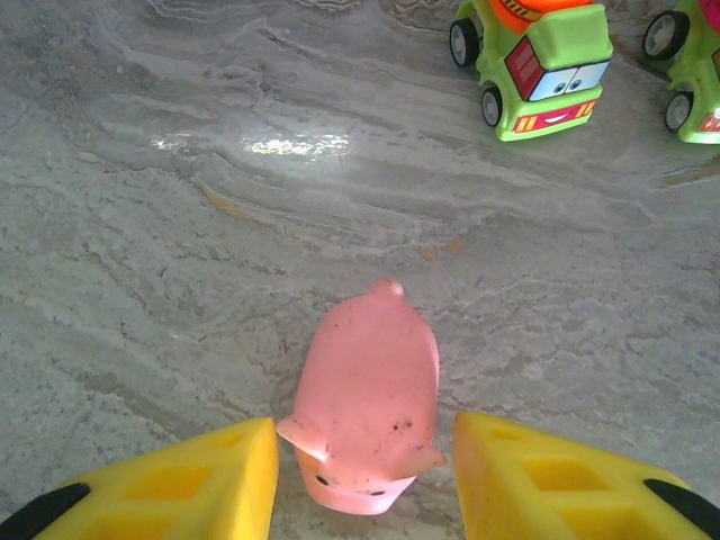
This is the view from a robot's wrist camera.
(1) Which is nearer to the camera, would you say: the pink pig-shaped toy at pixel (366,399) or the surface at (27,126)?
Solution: the pink pig-shaped toy at pixel (366,399)
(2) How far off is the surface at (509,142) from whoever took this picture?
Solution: I'd estimate 5.1 in.
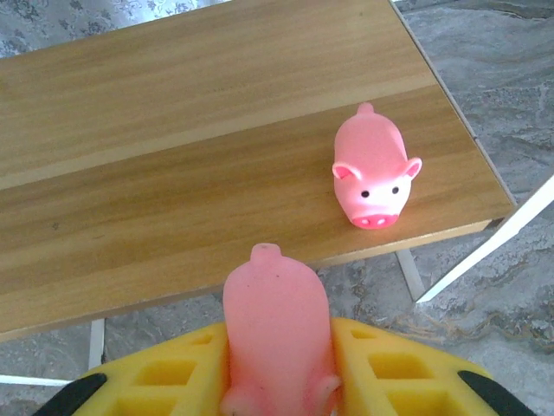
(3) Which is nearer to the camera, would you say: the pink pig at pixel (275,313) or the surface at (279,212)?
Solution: the pink pig at pixel (275,313)
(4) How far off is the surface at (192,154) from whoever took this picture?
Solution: I'd estimate 6.9 in.
